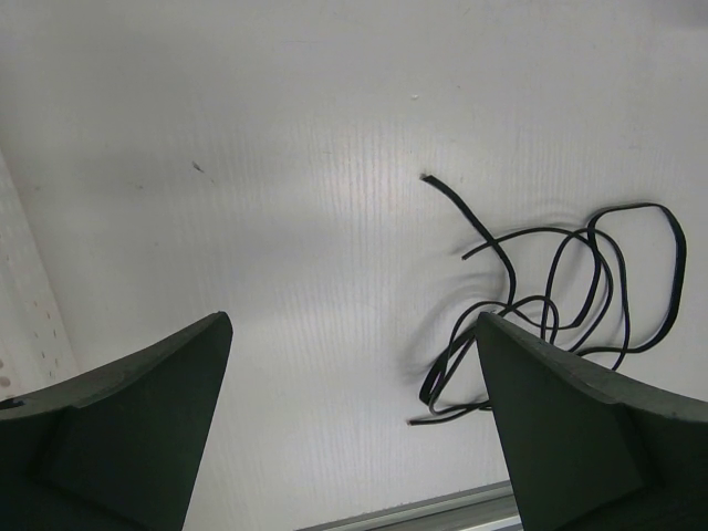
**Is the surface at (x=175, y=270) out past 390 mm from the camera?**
no

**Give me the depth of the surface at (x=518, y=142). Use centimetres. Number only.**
28.8

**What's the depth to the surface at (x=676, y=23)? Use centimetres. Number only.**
29.2

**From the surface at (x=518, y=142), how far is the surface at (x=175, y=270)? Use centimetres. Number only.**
23.4

